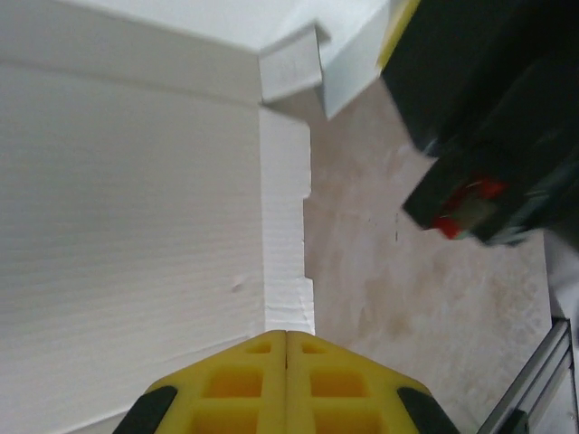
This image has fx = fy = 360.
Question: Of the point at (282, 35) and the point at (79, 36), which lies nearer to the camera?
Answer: the point at (79, 36)

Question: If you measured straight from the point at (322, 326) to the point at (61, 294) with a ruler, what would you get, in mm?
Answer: 137 mm

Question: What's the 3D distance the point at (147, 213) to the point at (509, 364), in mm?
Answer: 422 mm

